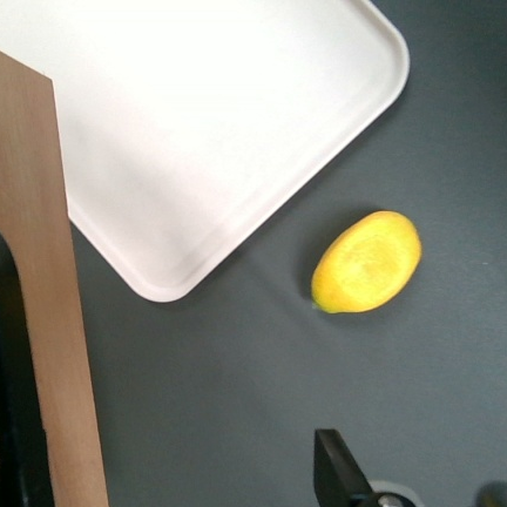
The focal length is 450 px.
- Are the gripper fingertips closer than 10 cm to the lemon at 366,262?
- no
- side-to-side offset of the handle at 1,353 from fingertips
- Maybe 3.9 cm left.
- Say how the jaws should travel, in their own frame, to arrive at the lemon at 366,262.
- It's 12.1 cm right, 4.6 cm up and 16.6 cm forward in the gripper's frame.
